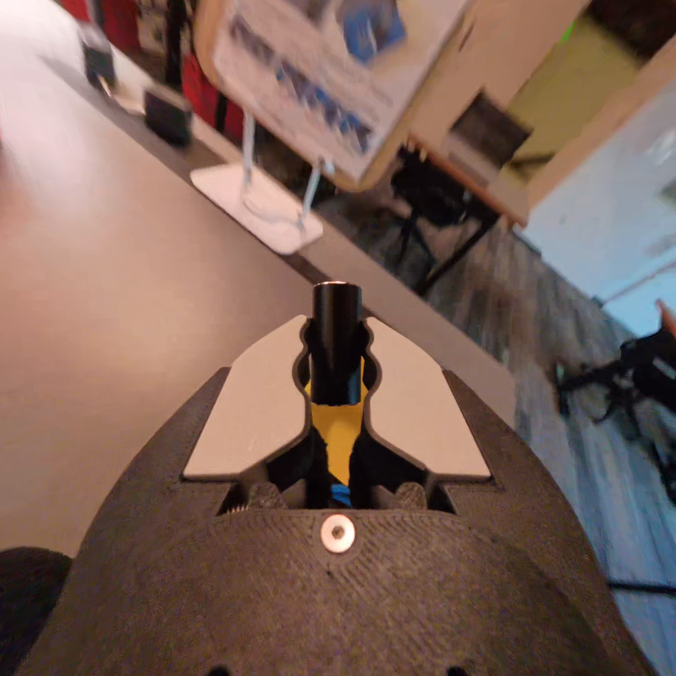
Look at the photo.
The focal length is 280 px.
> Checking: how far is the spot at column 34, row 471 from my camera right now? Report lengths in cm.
Approx. 23.0 cm.
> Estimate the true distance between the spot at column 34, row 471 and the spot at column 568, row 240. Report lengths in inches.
Approx. 197.9 in.
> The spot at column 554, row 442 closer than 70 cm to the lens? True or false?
False.
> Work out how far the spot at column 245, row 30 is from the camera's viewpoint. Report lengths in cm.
Approx. 39.0 cm.
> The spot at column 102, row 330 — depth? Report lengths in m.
Approx. 0.310 m.
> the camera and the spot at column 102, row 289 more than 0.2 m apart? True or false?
True.
